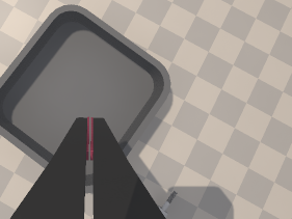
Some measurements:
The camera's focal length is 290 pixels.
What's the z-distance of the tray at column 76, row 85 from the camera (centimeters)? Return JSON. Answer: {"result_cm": 25.1}
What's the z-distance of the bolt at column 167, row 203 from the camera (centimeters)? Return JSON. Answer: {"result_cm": 26.7}
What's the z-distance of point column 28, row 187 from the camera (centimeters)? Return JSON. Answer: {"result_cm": 24.8}
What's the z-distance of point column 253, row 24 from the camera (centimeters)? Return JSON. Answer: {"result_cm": 28.8}
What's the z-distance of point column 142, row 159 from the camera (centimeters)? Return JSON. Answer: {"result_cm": 26.9}
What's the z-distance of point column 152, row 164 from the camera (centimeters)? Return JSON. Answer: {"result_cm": 27.1}
